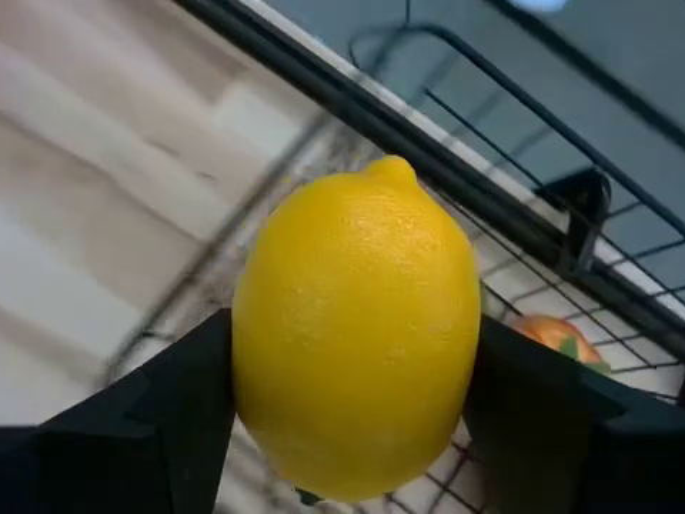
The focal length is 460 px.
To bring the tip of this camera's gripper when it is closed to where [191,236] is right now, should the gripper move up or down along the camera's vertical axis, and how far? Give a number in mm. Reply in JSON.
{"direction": "up", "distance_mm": 31}

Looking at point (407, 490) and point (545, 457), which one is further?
point (407, 490)

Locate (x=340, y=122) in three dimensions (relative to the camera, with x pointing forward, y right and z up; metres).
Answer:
(0.333, -0.002, 0.097)

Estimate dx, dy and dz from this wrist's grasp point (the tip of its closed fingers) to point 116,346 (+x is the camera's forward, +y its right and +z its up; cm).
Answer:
(16.3, -14.1, -3.6)

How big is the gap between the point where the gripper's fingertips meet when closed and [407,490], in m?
0.23

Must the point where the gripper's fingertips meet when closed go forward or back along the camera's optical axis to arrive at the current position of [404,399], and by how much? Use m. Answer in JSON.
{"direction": "back", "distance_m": 0.029}

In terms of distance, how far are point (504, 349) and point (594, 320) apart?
11.94 inches

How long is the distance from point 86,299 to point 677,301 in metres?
0.41

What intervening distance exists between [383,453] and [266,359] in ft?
0.09

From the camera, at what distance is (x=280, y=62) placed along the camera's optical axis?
316mm

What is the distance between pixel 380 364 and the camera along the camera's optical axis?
0.08 meters

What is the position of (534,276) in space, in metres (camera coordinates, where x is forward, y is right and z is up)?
(0.343, 0.137, -0.014)

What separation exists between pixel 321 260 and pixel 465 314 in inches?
1.10

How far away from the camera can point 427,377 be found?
8.1 centimetres

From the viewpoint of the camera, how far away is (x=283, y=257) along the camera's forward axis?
0.09 meters

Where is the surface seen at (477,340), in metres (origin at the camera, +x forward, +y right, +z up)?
(0.089, 0.025, -0.016)

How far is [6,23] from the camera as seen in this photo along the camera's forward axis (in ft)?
0.95

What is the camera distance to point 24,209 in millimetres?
273

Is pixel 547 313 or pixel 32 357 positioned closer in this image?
pixel 32 357

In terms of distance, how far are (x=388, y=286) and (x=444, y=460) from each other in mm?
266

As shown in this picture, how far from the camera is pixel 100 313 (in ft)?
0.90

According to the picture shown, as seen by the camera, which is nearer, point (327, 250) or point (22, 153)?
point (327, 250)

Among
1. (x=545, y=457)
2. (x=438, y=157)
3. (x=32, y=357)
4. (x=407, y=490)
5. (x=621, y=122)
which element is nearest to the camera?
(x=545, y=457)

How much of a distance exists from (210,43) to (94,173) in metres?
0.12

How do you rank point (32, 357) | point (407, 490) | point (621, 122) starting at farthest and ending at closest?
point (621, 122), point (407, 490), point (32, 357)

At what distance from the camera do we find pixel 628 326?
0.35 metres

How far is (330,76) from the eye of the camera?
31.7 centimetres
